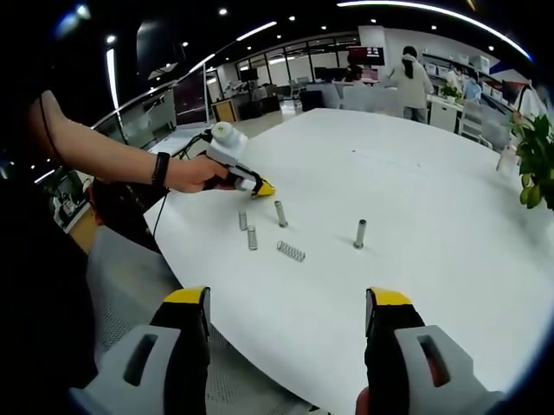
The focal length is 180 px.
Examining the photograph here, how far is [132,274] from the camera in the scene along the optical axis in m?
0.238

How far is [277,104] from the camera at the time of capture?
4641 mm

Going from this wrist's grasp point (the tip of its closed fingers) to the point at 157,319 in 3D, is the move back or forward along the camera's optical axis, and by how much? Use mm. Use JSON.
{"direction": "back", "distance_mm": 73}

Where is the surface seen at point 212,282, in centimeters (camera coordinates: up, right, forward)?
(-12.3, -12.3, 28.3)

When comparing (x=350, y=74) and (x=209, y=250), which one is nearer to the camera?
(x=209, y=250)

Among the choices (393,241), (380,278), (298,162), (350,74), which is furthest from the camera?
(350,74)

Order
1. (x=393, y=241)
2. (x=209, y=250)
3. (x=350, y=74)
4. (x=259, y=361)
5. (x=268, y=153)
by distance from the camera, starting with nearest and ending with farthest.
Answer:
(x=259, y=361) < (x=393, y=241) < (x=209, y=250) < (x=268, y=153) < (x=350, y=74)

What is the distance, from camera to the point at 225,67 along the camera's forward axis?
4.469 metres

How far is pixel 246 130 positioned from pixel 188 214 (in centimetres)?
377.3

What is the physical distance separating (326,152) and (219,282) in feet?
1.572

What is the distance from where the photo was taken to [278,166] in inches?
21.16

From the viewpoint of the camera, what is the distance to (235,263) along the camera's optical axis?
30.6cm

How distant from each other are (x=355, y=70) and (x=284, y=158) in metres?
2.170

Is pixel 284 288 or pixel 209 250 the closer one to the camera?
pixel 284 288

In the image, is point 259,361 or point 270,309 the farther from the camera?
point 270,309

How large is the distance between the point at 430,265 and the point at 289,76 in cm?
627.8

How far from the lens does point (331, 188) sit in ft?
1.350

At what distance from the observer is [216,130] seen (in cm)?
29.3

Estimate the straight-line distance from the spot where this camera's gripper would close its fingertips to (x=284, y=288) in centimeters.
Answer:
14.2

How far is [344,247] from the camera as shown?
28.9 cm

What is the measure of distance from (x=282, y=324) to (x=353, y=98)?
4.381 ft

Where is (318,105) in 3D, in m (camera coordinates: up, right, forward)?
(2.644, 0.855, 3.958)

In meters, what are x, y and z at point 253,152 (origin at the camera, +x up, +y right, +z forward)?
(0.221, -0.115, 0.660)

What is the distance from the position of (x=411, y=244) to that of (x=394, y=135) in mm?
551

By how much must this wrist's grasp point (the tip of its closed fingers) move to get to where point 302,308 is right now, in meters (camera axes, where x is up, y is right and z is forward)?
(-0.073, 0.022, 0.103)

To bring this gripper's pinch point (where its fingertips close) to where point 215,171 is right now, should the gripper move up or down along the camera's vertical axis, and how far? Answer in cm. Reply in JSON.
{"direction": "up", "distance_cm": 13.7}

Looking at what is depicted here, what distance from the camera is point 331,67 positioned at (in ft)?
14.275
